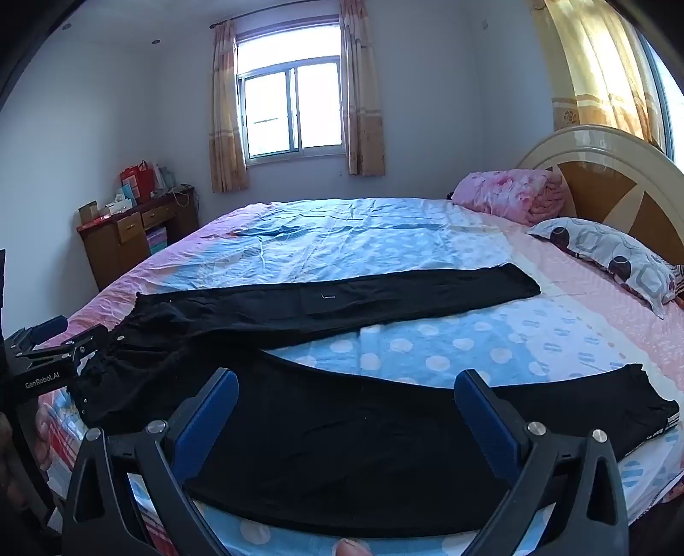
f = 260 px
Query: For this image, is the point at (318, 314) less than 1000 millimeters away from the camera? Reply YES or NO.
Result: YES
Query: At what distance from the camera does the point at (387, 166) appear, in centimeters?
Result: approximately 209.6 centimeters
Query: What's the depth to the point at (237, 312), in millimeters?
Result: approximately 457 millimeters
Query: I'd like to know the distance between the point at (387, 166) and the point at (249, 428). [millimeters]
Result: approximately 2301 millimeters
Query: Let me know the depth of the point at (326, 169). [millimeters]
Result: approximately 2155 millimeters
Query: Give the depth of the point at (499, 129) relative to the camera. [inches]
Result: approximately 60.0 inches
